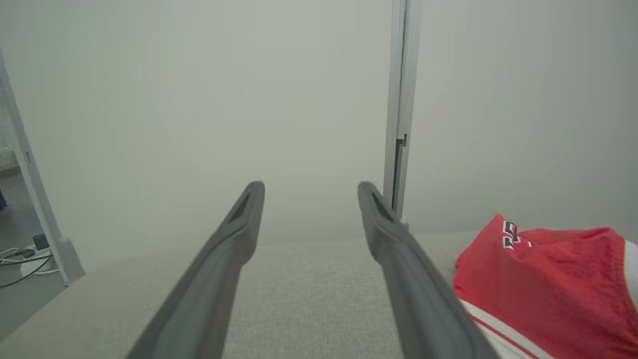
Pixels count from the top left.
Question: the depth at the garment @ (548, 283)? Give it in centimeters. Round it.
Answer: Around 19 centimeters.

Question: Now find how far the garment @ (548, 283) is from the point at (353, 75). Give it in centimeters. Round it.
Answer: approx 54 centimeters

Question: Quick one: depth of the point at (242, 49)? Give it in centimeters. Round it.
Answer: That's 57 centimeters.

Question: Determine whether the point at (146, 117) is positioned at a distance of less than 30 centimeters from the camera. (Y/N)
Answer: N

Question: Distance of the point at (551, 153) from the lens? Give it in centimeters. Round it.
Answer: Around 69 centimeters.

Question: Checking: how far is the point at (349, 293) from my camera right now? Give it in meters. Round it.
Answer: Its depth is about 0.31 meters.

